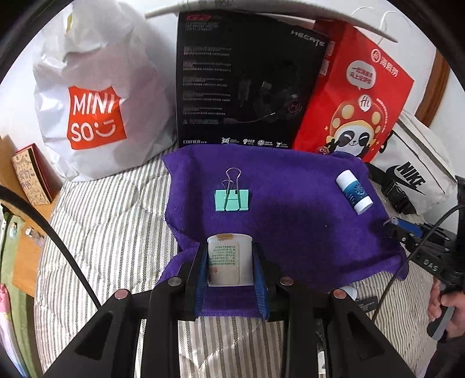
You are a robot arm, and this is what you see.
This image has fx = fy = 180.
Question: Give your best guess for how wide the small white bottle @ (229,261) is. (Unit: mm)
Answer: 26 millimetres

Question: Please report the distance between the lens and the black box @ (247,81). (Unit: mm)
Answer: Maybe 207 millimetres.

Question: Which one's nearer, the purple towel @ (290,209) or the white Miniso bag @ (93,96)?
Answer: I'd say the white Miniso bag.

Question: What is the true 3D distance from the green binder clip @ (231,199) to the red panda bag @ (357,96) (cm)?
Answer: About 27.7 centimetres.

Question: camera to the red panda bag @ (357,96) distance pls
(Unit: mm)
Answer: 203 millimetres or so.

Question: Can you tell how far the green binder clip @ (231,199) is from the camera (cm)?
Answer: Looks like 21.9 centimetres.

